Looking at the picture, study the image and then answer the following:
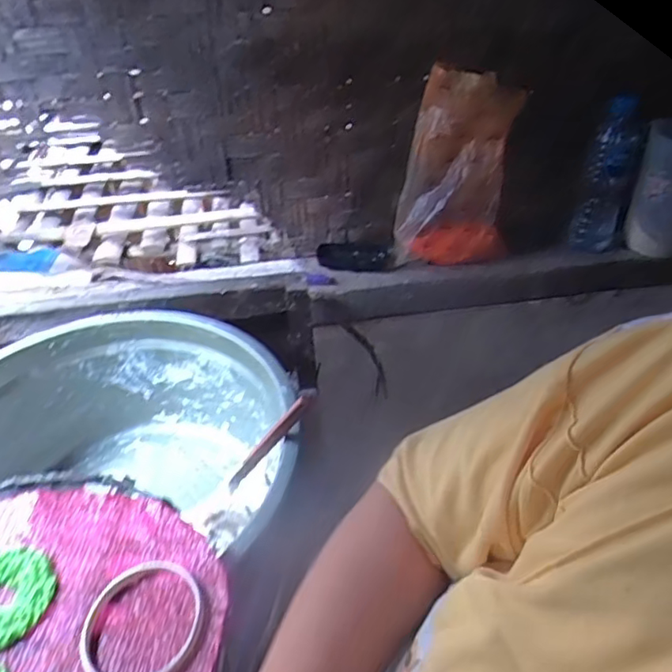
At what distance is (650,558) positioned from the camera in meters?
0.212

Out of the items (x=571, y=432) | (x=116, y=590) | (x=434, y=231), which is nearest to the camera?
(x=571, y=432)

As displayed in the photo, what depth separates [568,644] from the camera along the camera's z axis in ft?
0.751

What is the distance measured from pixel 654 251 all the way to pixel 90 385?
2.731 feet

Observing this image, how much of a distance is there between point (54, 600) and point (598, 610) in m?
0.413

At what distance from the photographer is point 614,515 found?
0.229 meters

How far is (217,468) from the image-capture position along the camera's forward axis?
2.537 ft

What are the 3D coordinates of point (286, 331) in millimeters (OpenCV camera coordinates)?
(-68, -6, 797)

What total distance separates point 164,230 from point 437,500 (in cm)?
79.1

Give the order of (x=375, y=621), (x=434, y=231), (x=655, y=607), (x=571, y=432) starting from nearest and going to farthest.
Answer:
(x=655, y=607)
(x=571, y=432)
(x=375, y=621)
(x=434, y=231)

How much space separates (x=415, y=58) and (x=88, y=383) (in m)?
0.594

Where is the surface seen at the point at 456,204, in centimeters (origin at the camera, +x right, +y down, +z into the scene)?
(17.2, -18.7, 83.0)

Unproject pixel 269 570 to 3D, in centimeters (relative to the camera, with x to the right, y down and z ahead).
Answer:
(-9.8, 34.5, 85.9)

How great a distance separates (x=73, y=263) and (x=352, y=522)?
758 millimetres

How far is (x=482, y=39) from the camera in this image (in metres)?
0.732

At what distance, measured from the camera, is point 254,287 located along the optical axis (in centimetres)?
75.9

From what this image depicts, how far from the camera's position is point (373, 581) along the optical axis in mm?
341

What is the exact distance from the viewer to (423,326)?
953 mm

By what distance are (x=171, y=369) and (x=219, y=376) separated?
7.4cm

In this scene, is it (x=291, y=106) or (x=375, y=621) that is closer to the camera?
(x=375, y=621)

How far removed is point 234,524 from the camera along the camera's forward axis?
683 millimetres

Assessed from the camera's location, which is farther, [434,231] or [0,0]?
[434,231]

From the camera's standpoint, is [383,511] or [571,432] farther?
[383,511]
